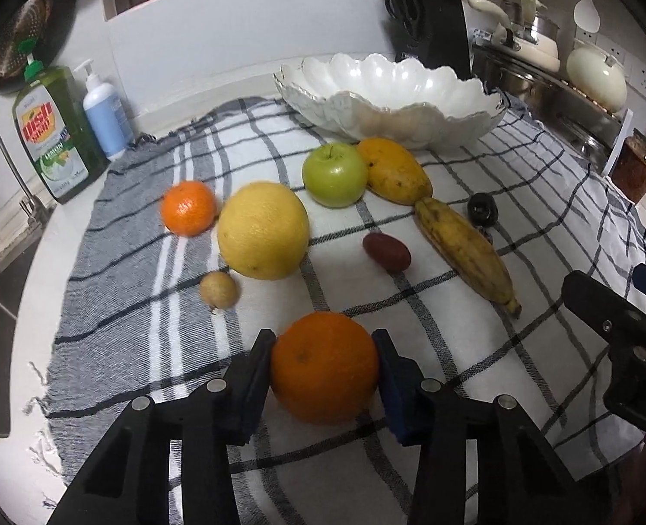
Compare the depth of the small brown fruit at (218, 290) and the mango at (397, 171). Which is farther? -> The mango sits farther back.
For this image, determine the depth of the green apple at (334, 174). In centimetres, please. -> About 17.5 centimetres.
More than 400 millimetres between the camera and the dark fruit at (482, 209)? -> No
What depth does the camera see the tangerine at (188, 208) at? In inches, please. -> Somewhere near 6.7 inches.
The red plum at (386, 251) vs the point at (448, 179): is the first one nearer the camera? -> Yes
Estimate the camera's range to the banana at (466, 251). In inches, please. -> 5.8 inches, roughly.
